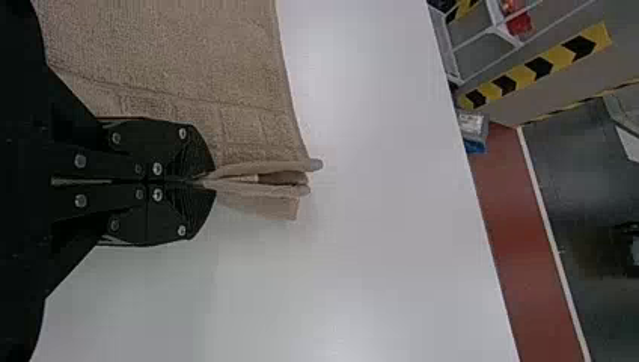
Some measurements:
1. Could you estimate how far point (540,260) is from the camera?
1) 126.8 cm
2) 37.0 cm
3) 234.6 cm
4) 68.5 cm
3)
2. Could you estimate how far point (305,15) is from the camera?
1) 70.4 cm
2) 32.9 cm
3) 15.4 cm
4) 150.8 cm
2)
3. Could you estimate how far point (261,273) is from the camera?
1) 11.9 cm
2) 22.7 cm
2)
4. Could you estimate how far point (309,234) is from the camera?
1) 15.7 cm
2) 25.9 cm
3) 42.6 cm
2)
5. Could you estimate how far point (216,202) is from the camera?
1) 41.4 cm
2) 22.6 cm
2)
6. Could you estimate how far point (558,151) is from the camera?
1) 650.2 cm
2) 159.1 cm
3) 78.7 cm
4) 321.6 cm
4)
